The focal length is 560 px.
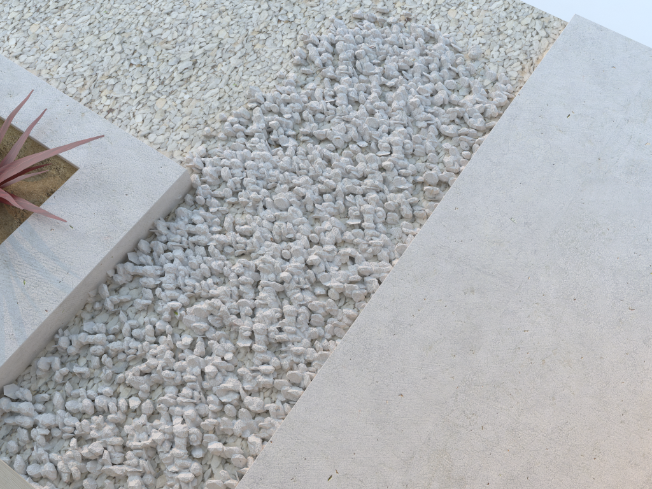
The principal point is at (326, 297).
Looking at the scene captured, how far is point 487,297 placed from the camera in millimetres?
1946

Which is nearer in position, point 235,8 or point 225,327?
point 225,327

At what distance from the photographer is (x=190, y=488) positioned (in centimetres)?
173

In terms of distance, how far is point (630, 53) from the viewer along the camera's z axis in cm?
238

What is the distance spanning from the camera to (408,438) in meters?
1.76

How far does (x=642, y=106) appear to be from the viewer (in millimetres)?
2269

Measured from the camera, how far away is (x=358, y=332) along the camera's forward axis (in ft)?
6.22

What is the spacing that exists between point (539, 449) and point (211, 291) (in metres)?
1.20

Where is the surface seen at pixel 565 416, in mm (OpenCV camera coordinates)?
(763, 377, 1789)

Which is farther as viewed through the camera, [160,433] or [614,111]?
[614,111]

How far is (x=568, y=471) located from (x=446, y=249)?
82 cm

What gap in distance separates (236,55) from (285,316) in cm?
125

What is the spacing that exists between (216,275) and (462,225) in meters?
0.92

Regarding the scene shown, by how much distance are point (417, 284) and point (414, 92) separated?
88cm

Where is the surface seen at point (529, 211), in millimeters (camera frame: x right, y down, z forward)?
(752, -320, 2079)

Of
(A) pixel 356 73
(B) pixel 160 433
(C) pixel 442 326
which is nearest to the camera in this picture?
(B) pixel 160 433

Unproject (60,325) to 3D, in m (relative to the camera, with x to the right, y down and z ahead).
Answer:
(-0.92, 0.10, 1.94)

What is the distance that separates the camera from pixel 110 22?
8.26 ft

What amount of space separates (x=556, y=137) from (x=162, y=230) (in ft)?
5.12

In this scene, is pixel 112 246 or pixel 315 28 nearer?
pixel 112 246

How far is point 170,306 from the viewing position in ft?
6.39

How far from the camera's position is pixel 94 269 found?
1931 millimetres

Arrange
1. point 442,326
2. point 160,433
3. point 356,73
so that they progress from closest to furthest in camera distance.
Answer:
point 160,433 → point 442,326 → point 356,73
